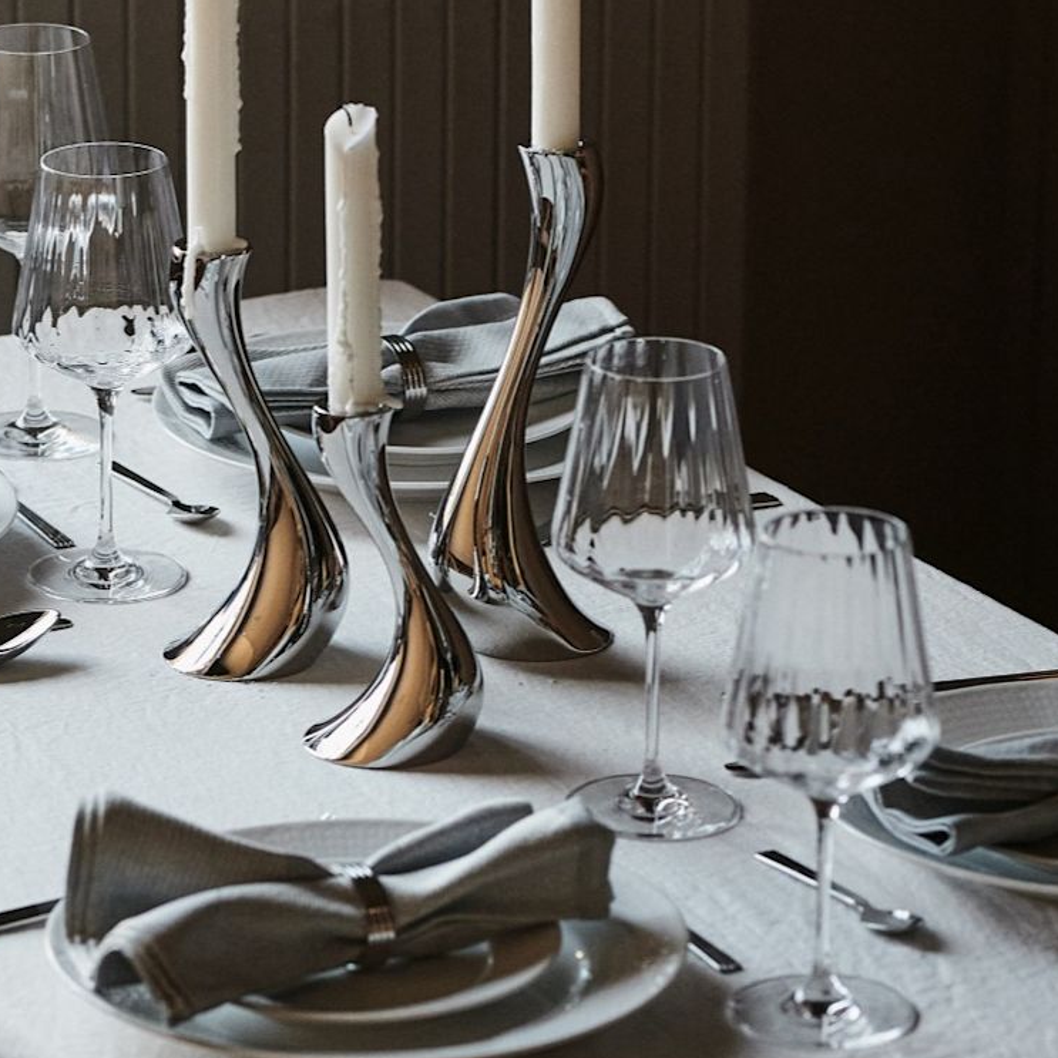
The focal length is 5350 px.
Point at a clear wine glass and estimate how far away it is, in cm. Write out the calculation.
Position in the image: (829, 728)
Endpoints: (823, 1047), (835, 507)
Apparent size = √((835 - 823)² + (1047 - 507)²) = 540 px
Actual size ≈ 21.4 cm
Distance from the camera = focal length · actual size / apparent size = 5350 · 21.4 / 540 = 212.0 cm
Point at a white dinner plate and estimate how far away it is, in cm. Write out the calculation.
Position in the image: (423, 1024)
Endpoints: (74, 990), (678, 966)
Apparent size = √((678 - 74)² + (990 - 966)²) = 604 px
Actual size ≈ 24.8 cm
Distance from the camera = focal length · actual size / apparent size = 5350 · 24.8 / 604 = 219.7 cm
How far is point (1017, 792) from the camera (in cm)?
234.0
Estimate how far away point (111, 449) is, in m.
2.956
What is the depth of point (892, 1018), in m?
2.213
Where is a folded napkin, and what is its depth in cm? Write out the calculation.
Position in the image: (304, 899)
Endpoints: (66, 917), (605, 870)
Apparent size = √((605 - 66)² + (917 - 870)²) = 541 px
Actual size ≈ 22.4 cm
Distance from the camera = focal length · actual size / apparent size = 5350 · 22.4 / 541 = 221.5 cm
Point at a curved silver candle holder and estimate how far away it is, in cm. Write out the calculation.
Position in the image: (499, 440)
Endpoints: (499, 603), (556, 155)
Apparent size = √((556 - 499)² + (603 - 155)²) = 452 px
Actual size ≈ 22.6 cm
Distance from the camera = focal length · actual size / apparent size = 5350 · 22.6 / 452 = 267.5 cm
